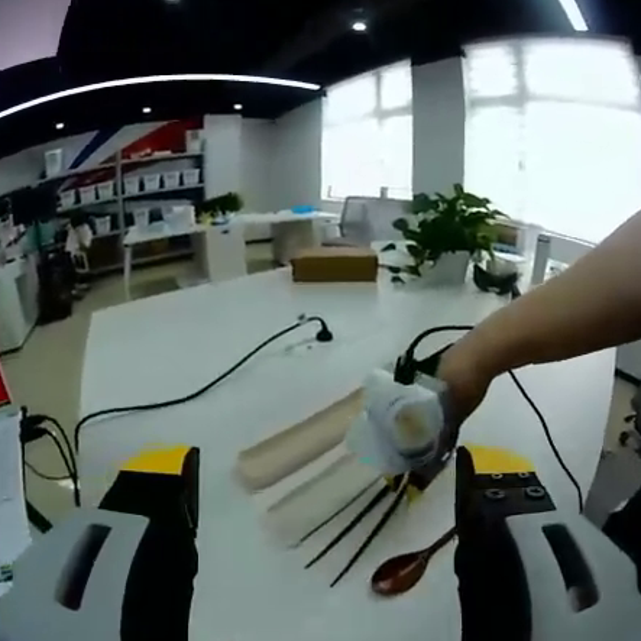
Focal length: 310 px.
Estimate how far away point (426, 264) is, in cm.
104.4
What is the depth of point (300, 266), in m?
1.036
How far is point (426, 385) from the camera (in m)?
0.218
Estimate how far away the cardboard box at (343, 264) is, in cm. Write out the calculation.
Real size ≈ 29.6 cm
Endpoints: (291, 264), (376, 264)
Size in pixels = 376 - 291 = 85 px
Distance from the camera = focal length × real size / size in pixels = 310 × 29.6 / 85 = 108.0 cm
